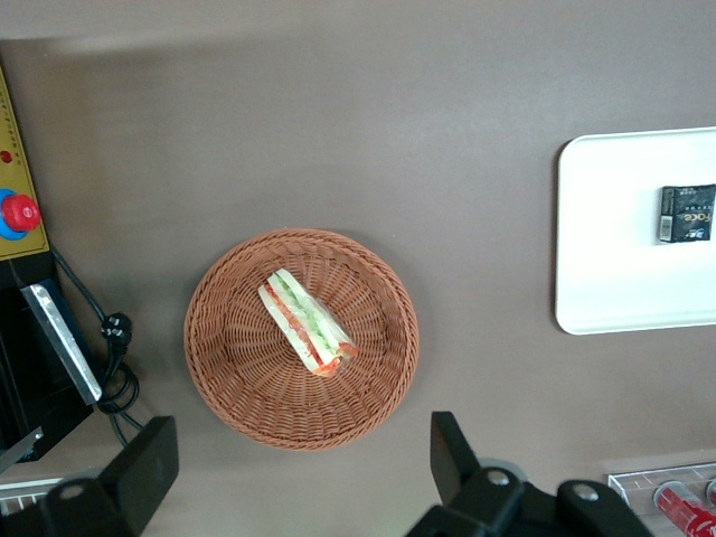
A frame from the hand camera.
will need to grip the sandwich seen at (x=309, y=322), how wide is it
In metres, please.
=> My estimate is 0.056 metres.
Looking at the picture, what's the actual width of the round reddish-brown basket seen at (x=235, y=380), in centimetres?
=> Around 29.3 centimetres, I'd say.
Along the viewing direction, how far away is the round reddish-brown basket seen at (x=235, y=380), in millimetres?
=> It's about 588 millimetres away.
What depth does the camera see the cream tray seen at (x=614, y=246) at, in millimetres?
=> It's 583 millimetres away.
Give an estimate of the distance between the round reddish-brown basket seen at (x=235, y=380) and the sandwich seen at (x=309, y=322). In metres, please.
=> Straight line: 0.168 metres.
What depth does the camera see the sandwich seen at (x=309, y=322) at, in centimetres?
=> Depth: 50.0 centimetres.
